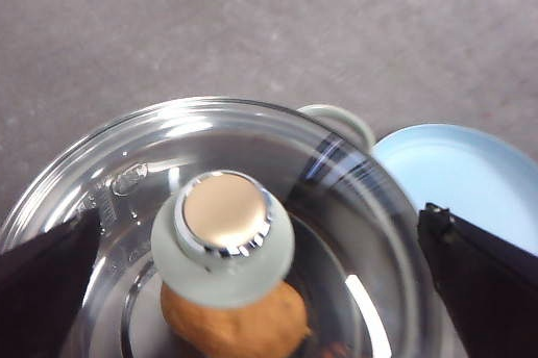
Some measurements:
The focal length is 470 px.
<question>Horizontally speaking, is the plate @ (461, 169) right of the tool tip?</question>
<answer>Yes.</answer>
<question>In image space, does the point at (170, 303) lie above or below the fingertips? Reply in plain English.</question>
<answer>The point at (170, 303) appears below the fingertips in the image.</answer>
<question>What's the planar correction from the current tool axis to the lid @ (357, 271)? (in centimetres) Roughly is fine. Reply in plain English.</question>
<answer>Shift 6 cm right and 13 cm down.</answer>
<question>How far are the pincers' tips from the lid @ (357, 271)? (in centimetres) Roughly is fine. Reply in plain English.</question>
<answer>approx 20 cm</answer>
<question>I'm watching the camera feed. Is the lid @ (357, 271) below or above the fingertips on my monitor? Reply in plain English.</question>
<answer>In the frame, the lid @ (357, 271) is below the fingertips.</answer>
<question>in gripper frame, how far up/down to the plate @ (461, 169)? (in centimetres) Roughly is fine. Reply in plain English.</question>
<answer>Move 14 cm down.</answer>
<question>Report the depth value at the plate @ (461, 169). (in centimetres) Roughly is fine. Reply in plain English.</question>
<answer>About 49 cm from the camera.</answer>
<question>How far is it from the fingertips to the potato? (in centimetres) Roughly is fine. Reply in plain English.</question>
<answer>17 cm, roughly.</answer>
